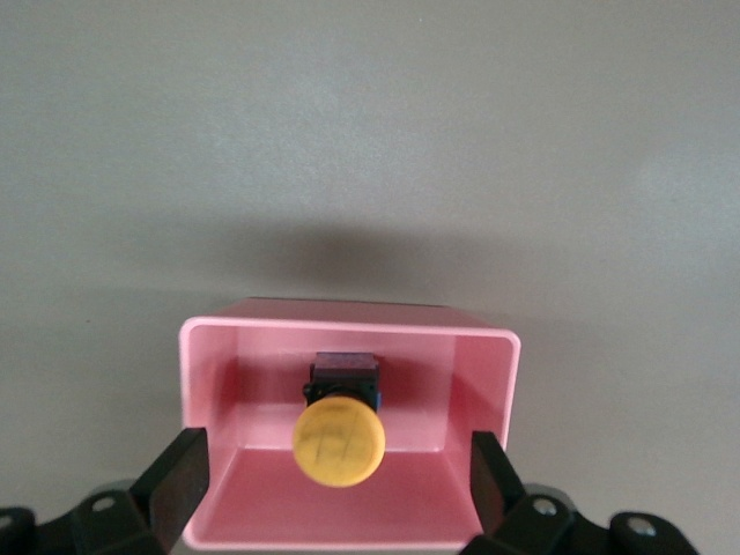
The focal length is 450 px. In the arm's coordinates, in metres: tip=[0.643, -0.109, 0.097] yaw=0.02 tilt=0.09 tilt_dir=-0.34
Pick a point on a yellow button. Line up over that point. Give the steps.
Yellow button: pixel (337, 442)
Where the gripper would land: (342, 415)
Offset right in the image ≈ -0.002 m
Offset up in the image ≈ -0.011 m
Image right, in the arm's axes = (cos(yaw), sin(yaw)) = (cos(0.02), sin(0.02)) = (1.000, 0.020)
Image up, in the arm's axes = (-sin(yaw), cos(yaw)) = (-0.020, 1.000)
Move = offset right × image right + offset up × image up = -0.002 × (1.000, 0.020) + (-0.011) × (-0.020, 1.000) = (-0.002, -0.011) m
Goal = tip + move = (0.643, -0.109) + (-0.002, -0.011) = (0.641, -0.120) m
Distance to move = √((-0.002)² + (-0.011)²) = 0.011 m
Lined up already (within 0.02 m)? 0.011 < 0.02, so yes
